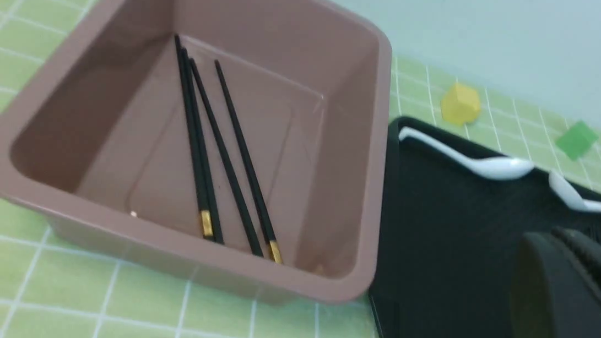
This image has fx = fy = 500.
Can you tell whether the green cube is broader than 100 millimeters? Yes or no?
no
